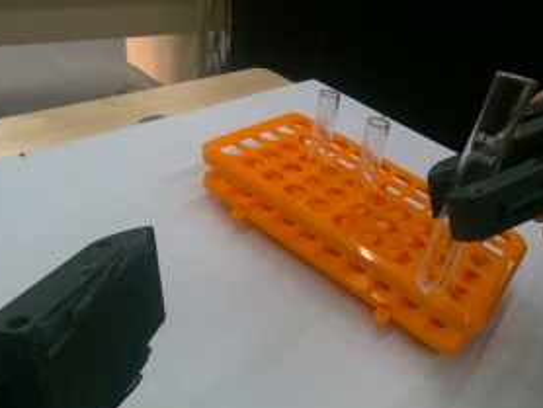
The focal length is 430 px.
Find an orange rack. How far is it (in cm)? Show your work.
Pixel: (358, 233)
Endpoints: (209, 143), (495, 305)
Apparent size = sqrt((495 - 209)**2 + (305 - 143)**2) = 329 px
Physical size ~ 24.0 cm
Distance = focal length * physical size / apparent size = 430 * 24.0 / 329 = 31.4 cm
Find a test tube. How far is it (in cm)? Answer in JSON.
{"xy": [510, 90], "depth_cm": 15.3}
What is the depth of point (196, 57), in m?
1.757
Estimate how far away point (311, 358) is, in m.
0.264
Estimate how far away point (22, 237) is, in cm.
28.7
